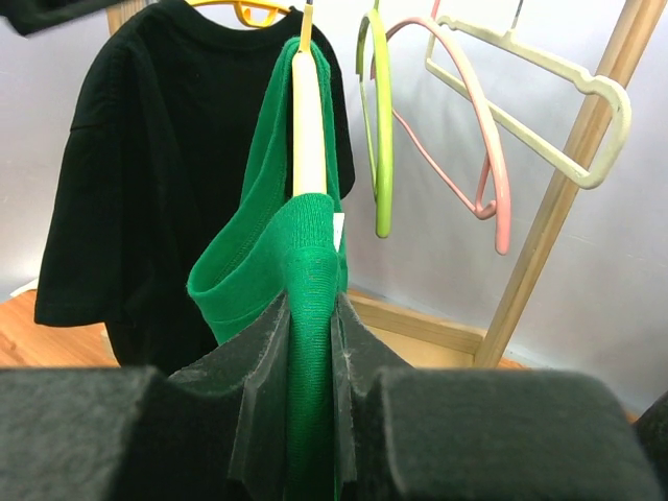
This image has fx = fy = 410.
Question: Less than 6 inches from the camera: is that where the spot at pixel (53, 285) is?
Answer: No.

Question: I want to know how far the spot at pixel (573, 289) is from the camera. (Unit: inches) No need to be exact. Spell it out.
Answer: Twenty-five inches.

Question: Camera distance of the spot at pixel (529, 138)? (Unit: inches) No need to be exact. Spell it out.
Answer: Fourteen inches.

Question: Tell me how much more distant the spot at pixel (633, 186) is than the spot at pixel (43, 307). (Unit: inches) No need to be exact. Spell it out.
Answer: Eight inches.

Question: Depth reading at the spot at pixel (408, 130)? (Unit: inches) No need to be exact. Spell it out.
Answer: Twenty-five inches.

Question: The spot at pixel (529, 138) and the spot at pixel (633, 186): distance? (Unit: inches) No need to be exact. Spell it out.
Answer: Eleven inches.

